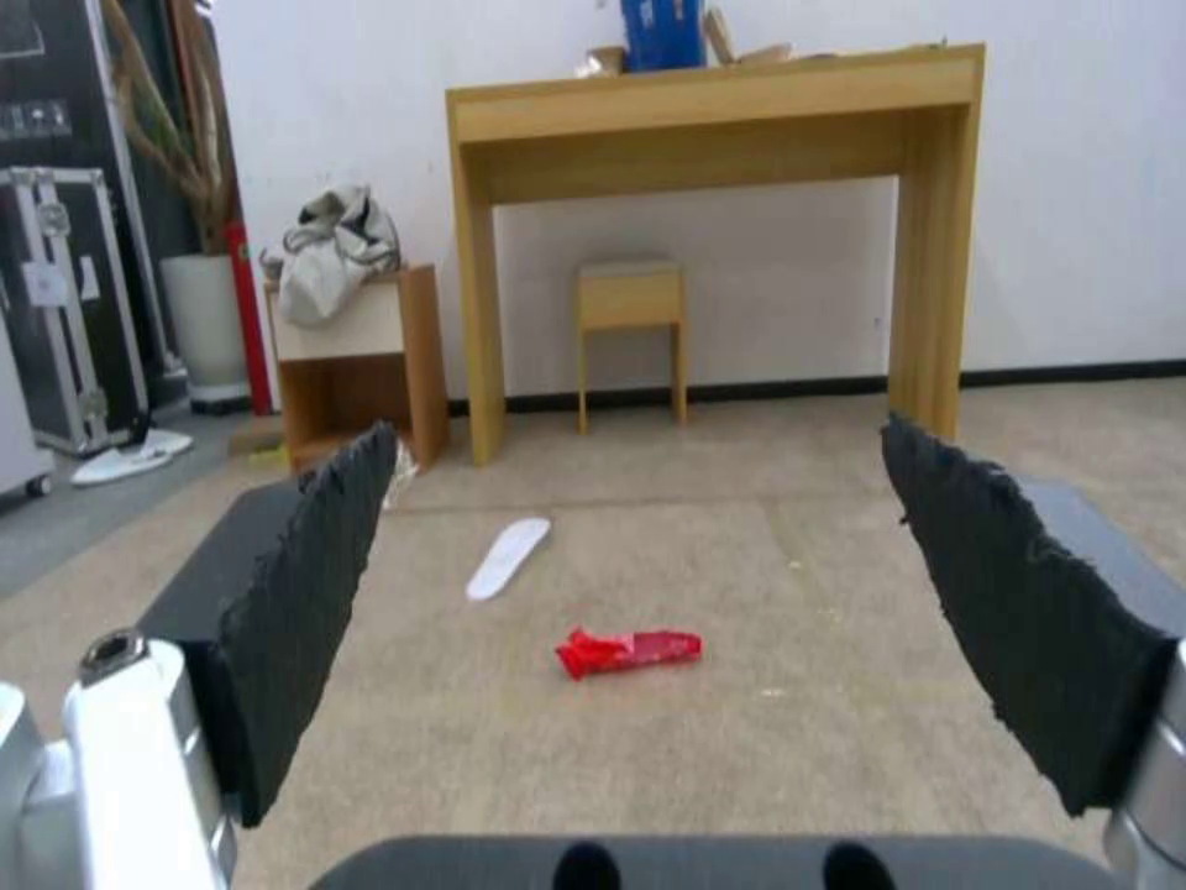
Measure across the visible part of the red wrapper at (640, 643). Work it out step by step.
Real size ~ 21.6 cm
Opposite edges: (560, 657), (695, 634)
Size in pixels = sqrt((695 - 560)**2 + (657 - 634)**2) = 137 px
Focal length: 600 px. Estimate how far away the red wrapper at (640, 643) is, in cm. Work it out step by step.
Depth = focal length * real size / size in pixels = 600 * 21.6 / 137 = 94.6 cm
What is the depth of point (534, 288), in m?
2.132
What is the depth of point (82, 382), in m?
2.050
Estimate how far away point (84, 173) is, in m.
2.070
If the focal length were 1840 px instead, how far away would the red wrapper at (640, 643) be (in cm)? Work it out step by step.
Depth = focal length * real size / size in pixels = 1840 * 21.6 / 137 = 290.1 cm
